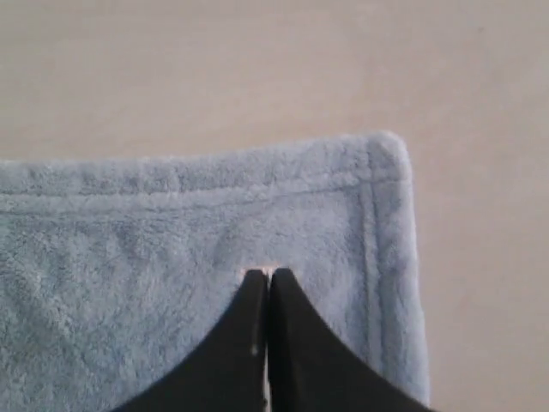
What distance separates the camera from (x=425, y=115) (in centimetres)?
19.5

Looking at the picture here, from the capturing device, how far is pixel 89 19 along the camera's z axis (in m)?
0.199

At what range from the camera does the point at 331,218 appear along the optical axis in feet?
0.606

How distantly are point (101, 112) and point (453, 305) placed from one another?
0.174 m

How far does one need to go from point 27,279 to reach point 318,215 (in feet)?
0.406

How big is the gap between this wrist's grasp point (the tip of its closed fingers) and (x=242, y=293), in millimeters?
23

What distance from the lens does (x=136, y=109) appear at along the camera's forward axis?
0.191 meters

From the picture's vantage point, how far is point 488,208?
18.8 cm

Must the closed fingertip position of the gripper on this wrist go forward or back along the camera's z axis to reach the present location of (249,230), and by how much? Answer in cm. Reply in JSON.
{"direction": "forward", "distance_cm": 6.2}

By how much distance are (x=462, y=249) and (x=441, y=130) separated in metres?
0.054

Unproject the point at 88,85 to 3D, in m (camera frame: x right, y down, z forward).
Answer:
(-0.084, -0.047, 0.193)

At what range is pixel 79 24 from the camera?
7.80 inches

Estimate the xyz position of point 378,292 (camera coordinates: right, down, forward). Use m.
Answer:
(0.044, 0.044, 0.180)

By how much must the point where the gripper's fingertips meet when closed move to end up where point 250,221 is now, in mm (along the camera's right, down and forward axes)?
(-10, -18, 63)

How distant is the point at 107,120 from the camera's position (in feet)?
0.623

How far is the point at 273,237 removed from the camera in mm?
182

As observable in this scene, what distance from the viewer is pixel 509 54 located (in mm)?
202

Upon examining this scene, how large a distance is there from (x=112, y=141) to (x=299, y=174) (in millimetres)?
84

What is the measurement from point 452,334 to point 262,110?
12.6 centimetres

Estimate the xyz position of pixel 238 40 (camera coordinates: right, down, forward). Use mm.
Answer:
(-16, -69, 199)

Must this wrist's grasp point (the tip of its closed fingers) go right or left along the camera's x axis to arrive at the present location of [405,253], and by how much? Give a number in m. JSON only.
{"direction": "right", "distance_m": 0.057}

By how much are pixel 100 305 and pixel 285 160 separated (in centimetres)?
9.8
